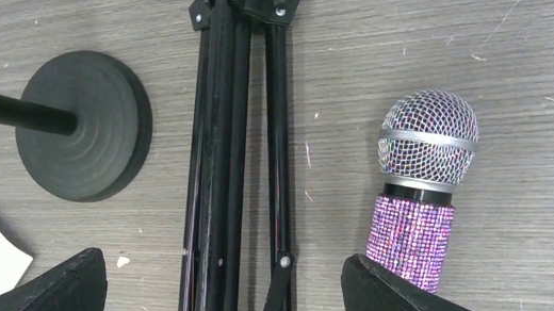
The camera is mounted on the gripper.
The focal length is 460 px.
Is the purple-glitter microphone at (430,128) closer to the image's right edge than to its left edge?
yes
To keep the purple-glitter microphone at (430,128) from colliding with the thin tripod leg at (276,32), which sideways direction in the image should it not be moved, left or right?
left
